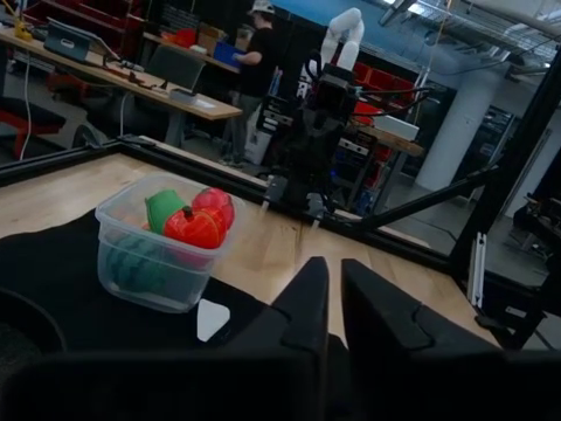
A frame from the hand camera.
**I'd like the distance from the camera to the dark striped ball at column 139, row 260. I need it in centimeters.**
The dark striped ball at column 139, row 260 sits about 34.2 cm away.

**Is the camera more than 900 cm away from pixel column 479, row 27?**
no

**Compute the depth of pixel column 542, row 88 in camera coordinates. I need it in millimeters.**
I'd say 666 mm.

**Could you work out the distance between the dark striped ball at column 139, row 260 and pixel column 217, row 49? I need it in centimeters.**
It's about 439.5 cm.

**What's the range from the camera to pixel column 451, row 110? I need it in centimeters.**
Roughly 482.0 cm from the viewpoint.

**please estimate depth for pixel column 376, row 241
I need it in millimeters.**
Looks like 779 mm.

